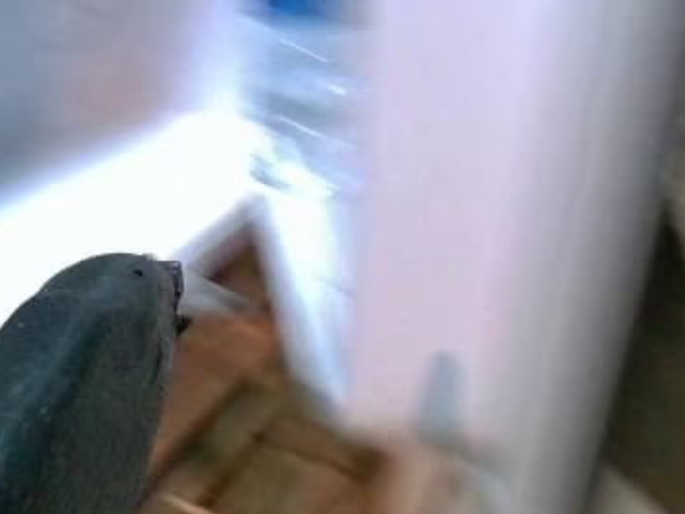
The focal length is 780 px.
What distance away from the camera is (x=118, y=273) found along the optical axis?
0.087 m

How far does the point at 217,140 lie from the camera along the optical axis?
1.934 ft

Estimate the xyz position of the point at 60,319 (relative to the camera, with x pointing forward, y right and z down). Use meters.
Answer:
(0.076, -0.027, 0.006)

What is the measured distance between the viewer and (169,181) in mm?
536

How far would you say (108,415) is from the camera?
0.078 m

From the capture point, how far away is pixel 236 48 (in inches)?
22.63

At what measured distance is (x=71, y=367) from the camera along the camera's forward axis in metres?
0.071

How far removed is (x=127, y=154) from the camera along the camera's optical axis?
0.568 m

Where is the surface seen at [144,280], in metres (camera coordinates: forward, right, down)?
(0.090, -0.022, 0.003)

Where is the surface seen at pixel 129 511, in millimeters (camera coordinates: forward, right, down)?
(88, -23, 28)

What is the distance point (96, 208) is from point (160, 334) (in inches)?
16.62

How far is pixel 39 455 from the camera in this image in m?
0.065

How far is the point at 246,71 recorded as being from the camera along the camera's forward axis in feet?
1.906
